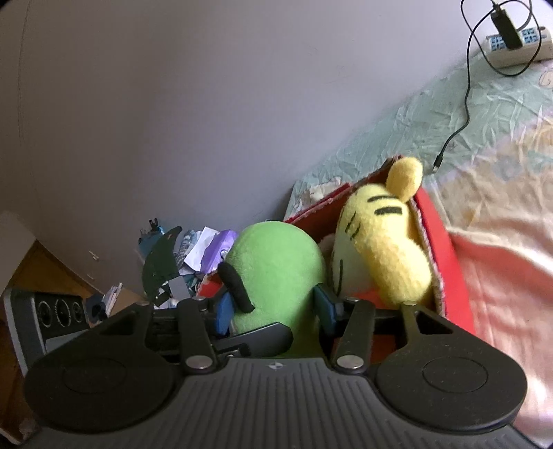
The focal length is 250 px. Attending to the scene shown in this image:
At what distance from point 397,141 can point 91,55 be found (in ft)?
2.82

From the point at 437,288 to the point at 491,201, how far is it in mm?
201

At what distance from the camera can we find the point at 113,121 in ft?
2.17

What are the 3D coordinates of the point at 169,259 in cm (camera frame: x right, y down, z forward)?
(-31.8, 10.6, 70.5)

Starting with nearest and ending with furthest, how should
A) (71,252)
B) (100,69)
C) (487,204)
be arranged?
1. (487,204)
2. (100,69)
3. (71,252)

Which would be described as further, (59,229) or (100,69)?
(59,229)

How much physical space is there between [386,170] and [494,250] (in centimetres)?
13.5

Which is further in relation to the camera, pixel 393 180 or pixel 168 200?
pixel 168 200

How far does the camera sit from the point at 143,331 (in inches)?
2.49

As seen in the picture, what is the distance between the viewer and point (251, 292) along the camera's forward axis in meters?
0.12

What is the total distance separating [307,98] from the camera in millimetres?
534

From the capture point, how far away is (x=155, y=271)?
2.371 ft

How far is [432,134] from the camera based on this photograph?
13.83 inches

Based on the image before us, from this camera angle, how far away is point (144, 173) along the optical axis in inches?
31.31

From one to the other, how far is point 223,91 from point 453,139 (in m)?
0.51

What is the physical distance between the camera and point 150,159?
745 millimetres

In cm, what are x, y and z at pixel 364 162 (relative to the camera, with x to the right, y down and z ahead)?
(16.9, -12.0, 47.6)

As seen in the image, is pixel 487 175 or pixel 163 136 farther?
pixel 163 136

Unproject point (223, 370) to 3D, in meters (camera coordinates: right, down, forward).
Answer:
(-0.013, 0.035, 0.054)

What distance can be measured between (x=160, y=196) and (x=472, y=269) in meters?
0.91

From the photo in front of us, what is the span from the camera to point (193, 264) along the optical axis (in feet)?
2.25

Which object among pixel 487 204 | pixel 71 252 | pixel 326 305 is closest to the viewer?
pixel 326 305

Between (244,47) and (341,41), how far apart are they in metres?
0.21
